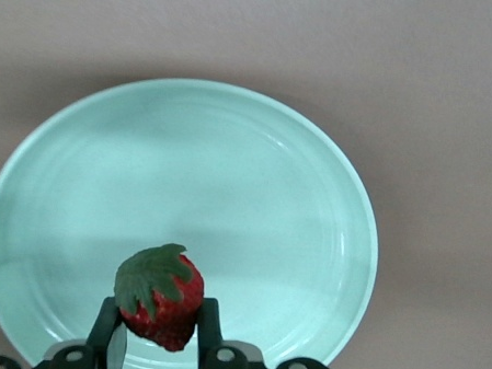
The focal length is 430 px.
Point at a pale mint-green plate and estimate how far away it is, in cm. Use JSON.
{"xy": [206, 165], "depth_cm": 21.9}
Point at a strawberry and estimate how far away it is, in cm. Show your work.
Pixel: (159, 286)
Edge pixels: (139, 252), (185, 344)
Size in the image = √((185 - 139)² + (344 - 252)²) = 103 px
Physical size ≈ 3.6 cm
Depth = focal length · physical size / size in the image = 430 · 3.6 / 103 = 15.0 cm
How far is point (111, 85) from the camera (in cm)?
21.0
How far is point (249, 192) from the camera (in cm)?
22.4
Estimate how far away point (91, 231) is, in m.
0.23
